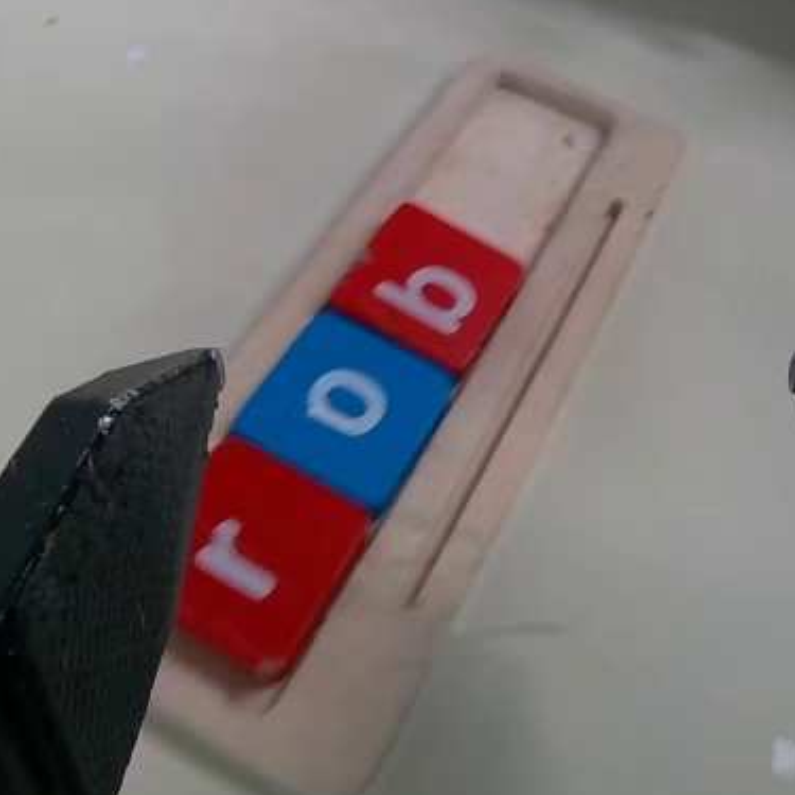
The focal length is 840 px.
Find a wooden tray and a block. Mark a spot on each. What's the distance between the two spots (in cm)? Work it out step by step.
Wooden tray: pixel (552, 172), depth ~ 19.4 cm
Block: pixel (350, 405), depth ~ 15.3 cm
Difference across the image ~ 6.6 cm
Depth difference = 19.4 - 15.3 = 4.1 cm
Total distance = sqrt(difference across the image**2 + depth difference**2) = sqrt(6.6**2 + 4.1**2) = 7.8 cm
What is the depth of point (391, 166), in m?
0.188
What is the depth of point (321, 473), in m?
0.145
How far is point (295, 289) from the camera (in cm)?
16.8
